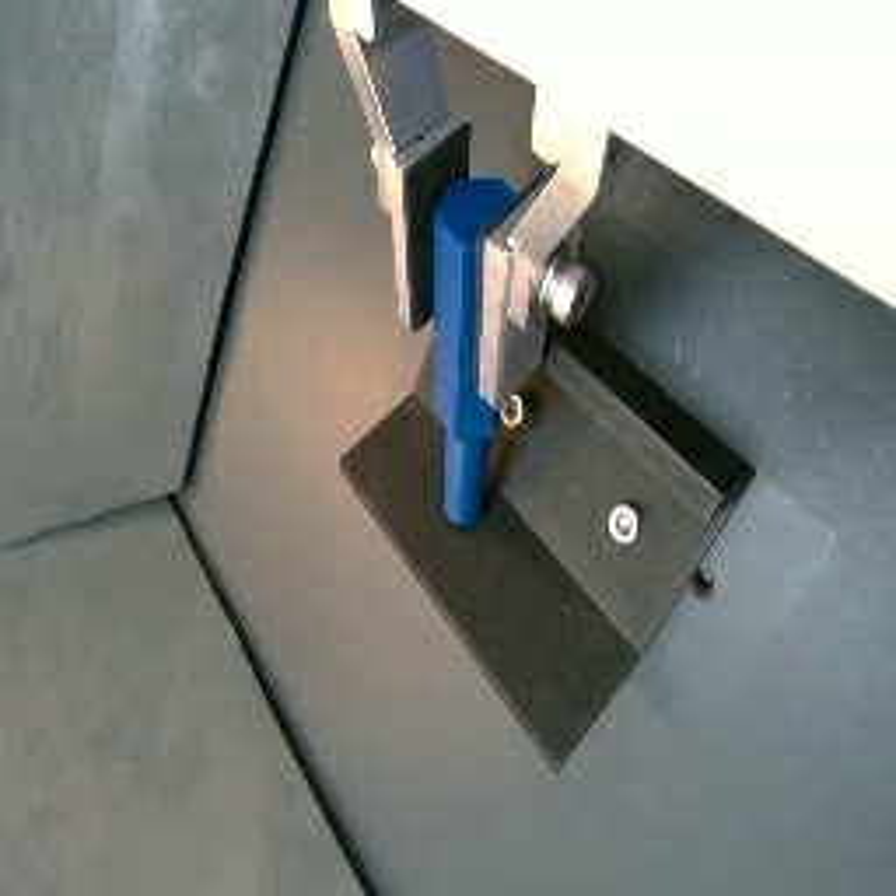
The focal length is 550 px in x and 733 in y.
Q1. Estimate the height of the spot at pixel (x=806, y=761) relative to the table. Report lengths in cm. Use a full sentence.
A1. Relative to the table, the height of the spot at pixel (x=806, y=761) is 0.0 cm.

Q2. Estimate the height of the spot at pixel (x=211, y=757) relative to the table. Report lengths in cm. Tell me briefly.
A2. The spot at pixel (x=211, y=757) is 3.4 cm above the table.

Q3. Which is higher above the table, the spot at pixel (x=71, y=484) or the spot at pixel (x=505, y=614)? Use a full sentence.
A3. Of the spot at pixel (x=71, y=484) and the spot at pixel (x=505, y=614), the spot at pixel (x=71, y=484) is higher.

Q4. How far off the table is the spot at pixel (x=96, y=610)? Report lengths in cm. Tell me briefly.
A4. The spot at pixel (x=96, y=610) is 5.3 cm above the table.

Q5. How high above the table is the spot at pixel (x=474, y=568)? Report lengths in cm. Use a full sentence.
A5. Measured up from the table, the spot at pixel (x=474, y=568) is at 2.6 cm.

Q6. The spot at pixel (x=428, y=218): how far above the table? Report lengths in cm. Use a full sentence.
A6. Relative to the table, the height of the spot at pixel (x=428, y=218) is 7.8 cm.

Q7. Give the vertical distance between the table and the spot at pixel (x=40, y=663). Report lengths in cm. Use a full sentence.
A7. Relative to the table, the height of the spot at pixel (x=40, y=663) is 8.1 cm.

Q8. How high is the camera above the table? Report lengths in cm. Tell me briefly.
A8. The lens's height over the table is 18.8 cm.

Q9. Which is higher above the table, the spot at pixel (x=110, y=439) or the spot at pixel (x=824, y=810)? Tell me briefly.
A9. The one that's higher is the spot at pixel (x=110, y=439).

